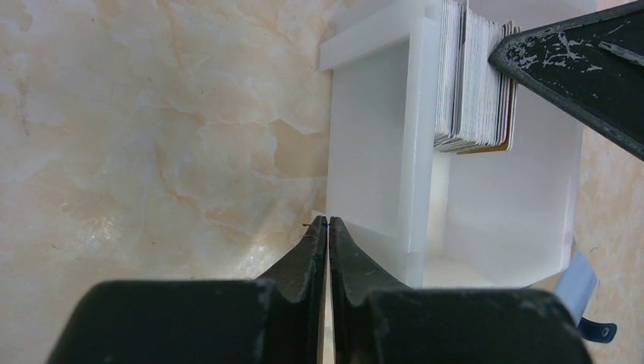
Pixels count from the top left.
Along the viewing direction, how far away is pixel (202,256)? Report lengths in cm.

approximately 15.7 cm

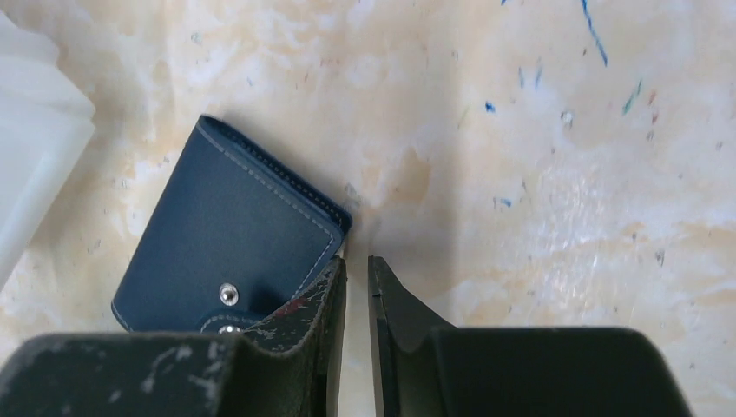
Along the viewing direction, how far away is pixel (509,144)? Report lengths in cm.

approximately 13.2 cm

